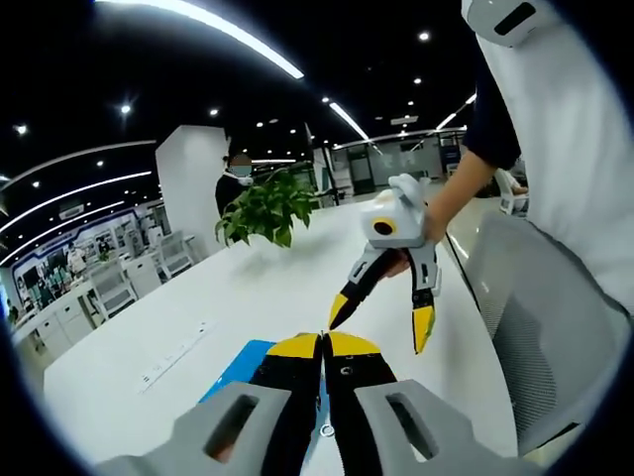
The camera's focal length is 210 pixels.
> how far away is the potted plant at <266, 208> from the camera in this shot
698 millimetres, roughly.
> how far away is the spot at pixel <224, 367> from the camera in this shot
296 millimetres, roughly.
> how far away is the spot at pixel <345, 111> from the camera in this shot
4211 millimetres, roughly.
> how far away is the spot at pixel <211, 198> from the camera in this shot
3064 millimetres, roughly.
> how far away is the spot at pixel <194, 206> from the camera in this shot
2770 millimetres, roughly.
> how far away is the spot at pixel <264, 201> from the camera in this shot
728 millimetres, roughly.
